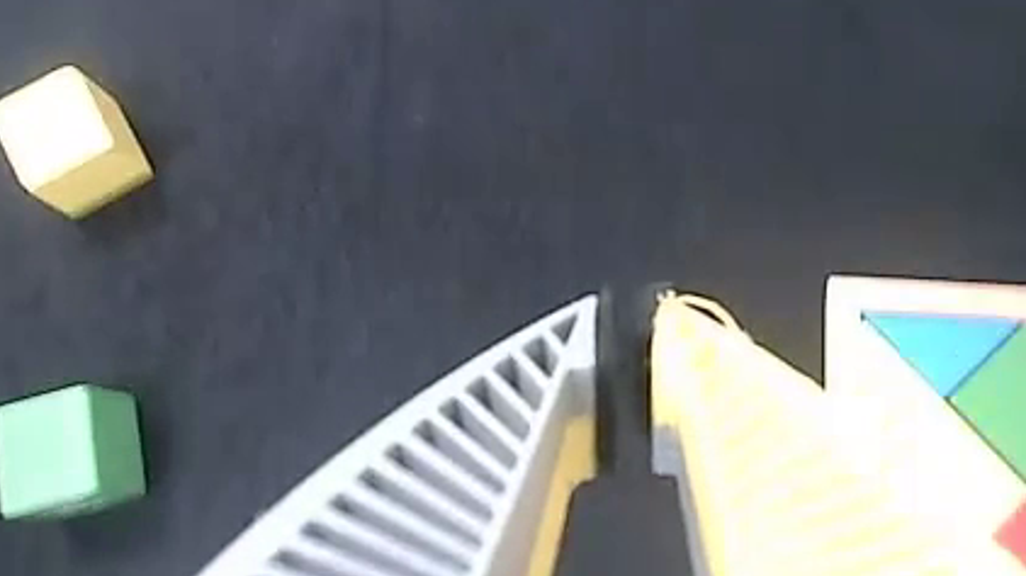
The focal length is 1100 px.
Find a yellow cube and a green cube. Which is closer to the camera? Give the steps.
Yellow cube: at (69, 139), depth: about 36.5 cm
Green cube: at (66, 450), depth: about 32.8 cm
Compare the depths: 32.8 < 36.5
Closer: green cube
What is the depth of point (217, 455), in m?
0.35
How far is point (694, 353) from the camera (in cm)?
11.9
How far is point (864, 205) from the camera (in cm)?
36.5
